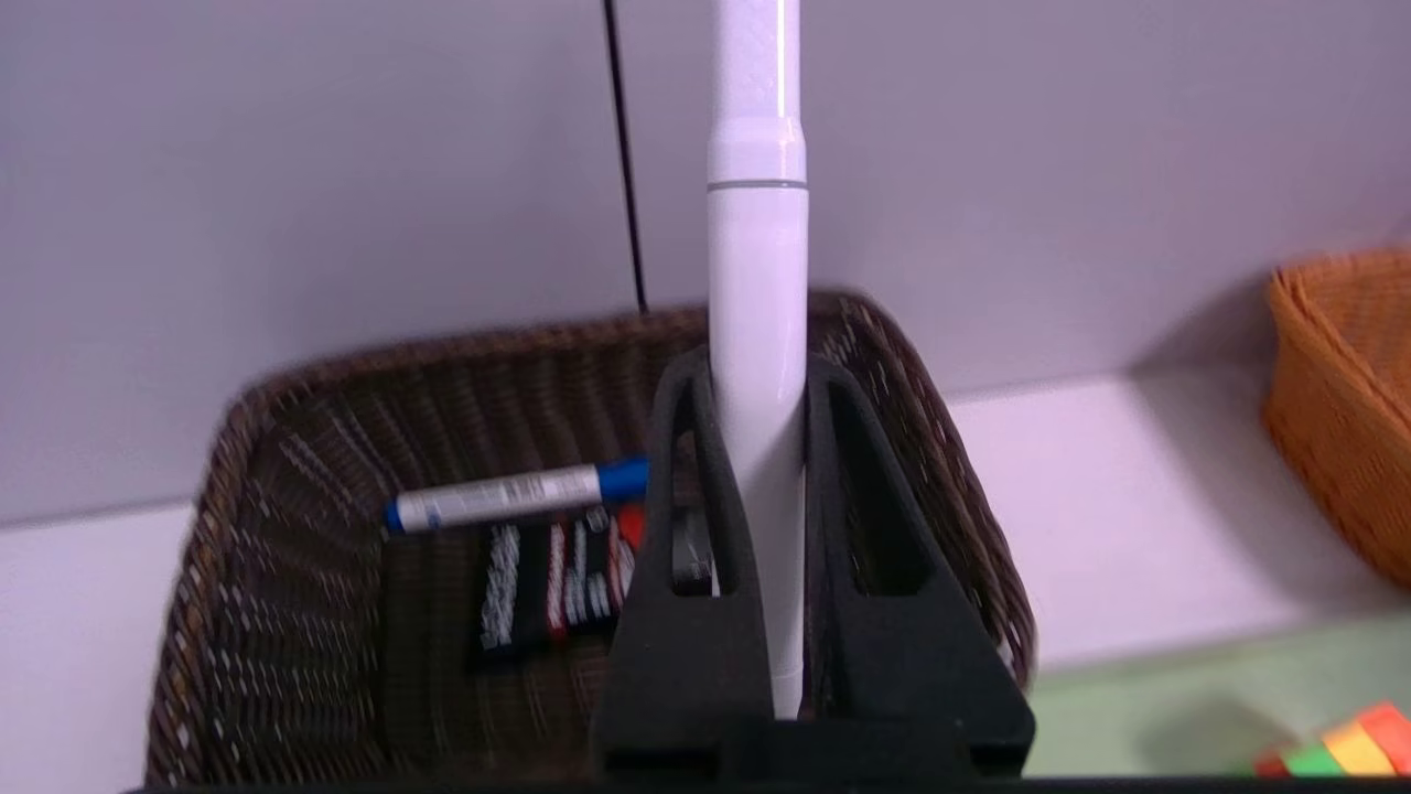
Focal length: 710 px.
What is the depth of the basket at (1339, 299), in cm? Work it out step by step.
Real span ≈ 14.4 cm
Edge pixels: (1337, 257), (1337, 527)
Span in the image = 527 − 257 = 270 px
Distance from the camera = focal length × real span / span in the image = 710 × 14.4 / 270 = 37.9 cm
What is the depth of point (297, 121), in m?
0.240
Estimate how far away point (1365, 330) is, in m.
0.403
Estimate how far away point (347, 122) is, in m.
0.244
